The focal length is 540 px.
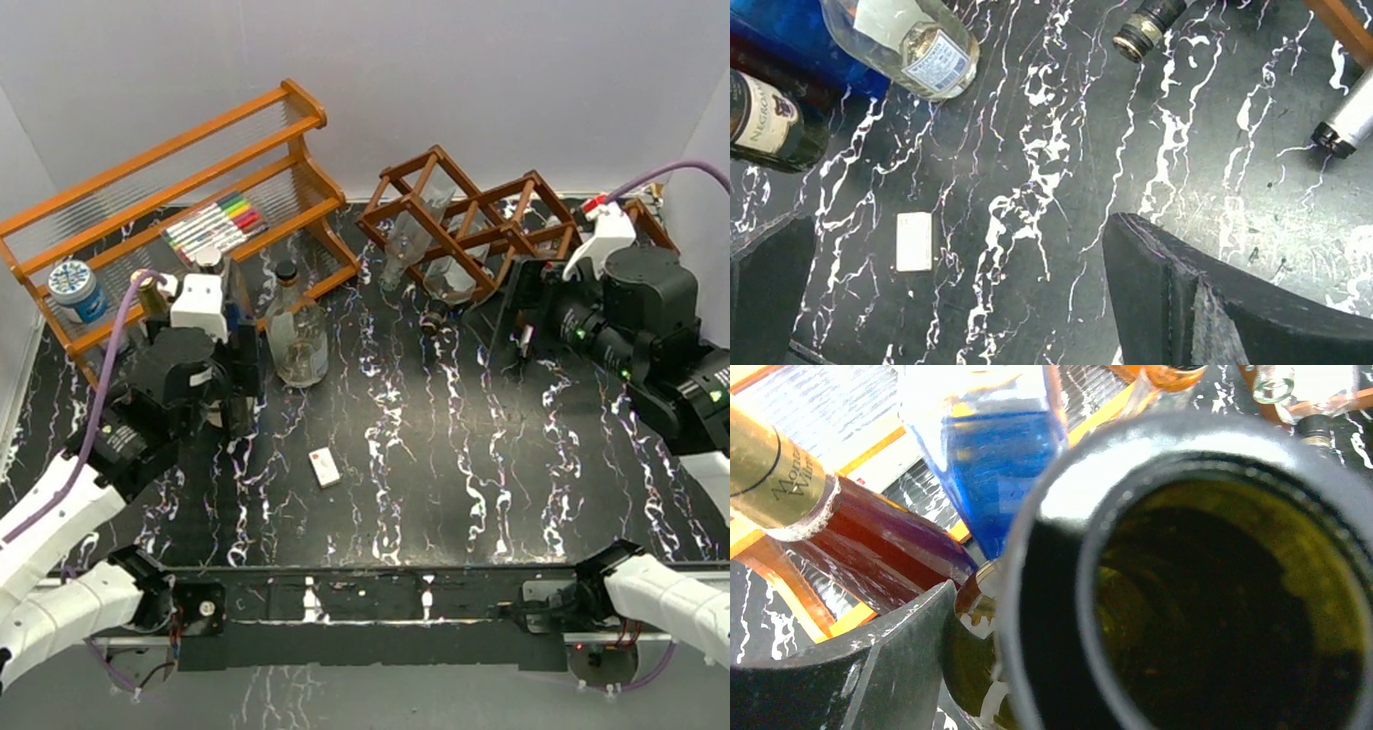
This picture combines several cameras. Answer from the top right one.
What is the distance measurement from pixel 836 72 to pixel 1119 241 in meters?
0.47

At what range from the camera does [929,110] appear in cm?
54.7

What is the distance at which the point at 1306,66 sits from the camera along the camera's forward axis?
0.45 metres

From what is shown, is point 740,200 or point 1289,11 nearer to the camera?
point 1289,11

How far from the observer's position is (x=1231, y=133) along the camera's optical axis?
1.503ft

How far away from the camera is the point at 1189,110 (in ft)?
1.55

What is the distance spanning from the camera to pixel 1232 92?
1.523 feet

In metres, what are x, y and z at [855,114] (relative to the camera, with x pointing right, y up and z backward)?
(-0.221, 0.076, -0.574)

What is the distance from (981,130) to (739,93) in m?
0.22

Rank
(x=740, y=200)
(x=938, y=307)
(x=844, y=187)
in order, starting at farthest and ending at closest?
(x=740, y=200)
(x=844, y=187)
(x=938, y=307)

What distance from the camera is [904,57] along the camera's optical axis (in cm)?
44.4

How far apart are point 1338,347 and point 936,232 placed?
0.48 meters

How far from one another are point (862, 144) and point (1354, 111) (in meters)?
0.45

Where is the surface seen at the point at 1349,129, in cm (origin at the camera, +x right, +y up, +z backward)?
(20.2, 3.7, -38.8)

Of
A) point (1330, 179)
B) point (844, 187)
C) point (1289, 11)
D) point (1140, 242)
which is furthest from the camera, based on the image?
point (844, 187)

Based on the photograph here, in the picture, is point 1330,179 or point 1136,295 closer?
point 1136,295

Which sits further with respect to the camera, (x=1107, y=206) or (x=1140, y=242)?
(x=1107, y=206)

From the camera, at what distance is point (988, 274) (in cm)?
49.6

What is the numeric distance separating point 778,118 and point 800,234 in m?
0.35

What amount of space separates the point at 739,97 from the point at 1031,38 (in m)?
0.27

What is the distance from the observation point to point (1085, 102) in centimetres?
50.0

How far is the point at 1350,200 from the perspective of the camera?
1.396ft

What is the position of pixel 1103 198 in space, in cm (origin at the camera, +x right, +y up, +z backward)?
(4.3, -1.3, -47.9)
